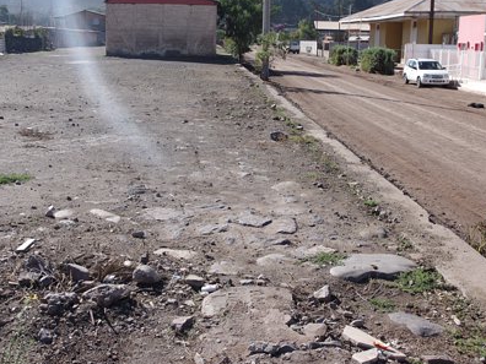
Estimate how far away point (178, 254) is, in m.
4.308
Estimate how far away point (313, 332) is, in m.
3.419
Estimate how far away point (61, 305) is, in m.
3.588
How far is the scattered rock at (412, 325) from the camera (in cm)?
332.2
